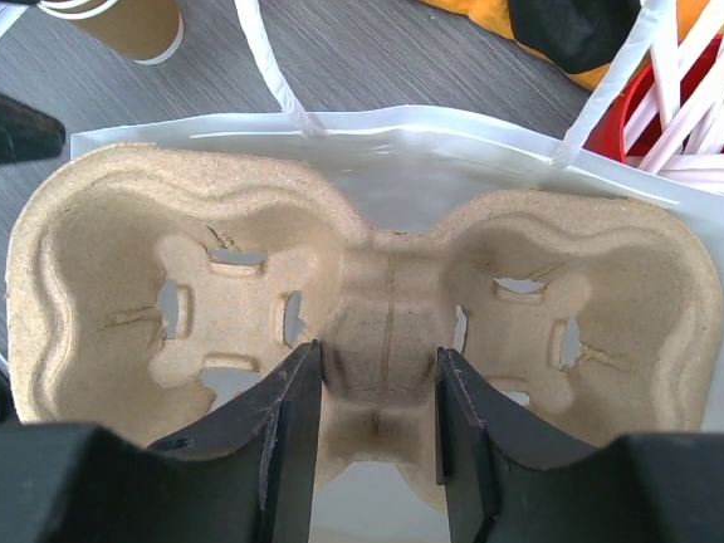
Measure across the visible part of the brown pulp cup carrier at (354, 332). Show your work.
Real span: about 20.7 cm
Edges: (9, 294), (710, 373)
Span in pixels = sqrt((710 - 9)^2 + (373 - 294)^2) = 705 px
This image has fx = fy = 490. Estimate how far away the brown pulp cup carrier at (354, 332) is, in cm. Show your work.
Distance from the camera = focal length * real span / span in pixels = 490 * 20.7 / 705 = 14.4 cm
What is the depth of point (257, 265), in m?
0.176
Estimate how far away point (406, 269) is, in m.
0.144
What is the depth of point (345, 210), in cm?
13.8
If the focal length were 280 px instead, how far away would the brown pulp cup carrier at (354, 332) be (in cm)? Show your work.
Distance from the camera = focal length * real span / span in pixels = 280 * 20.7 / 705 = 8.2 cm
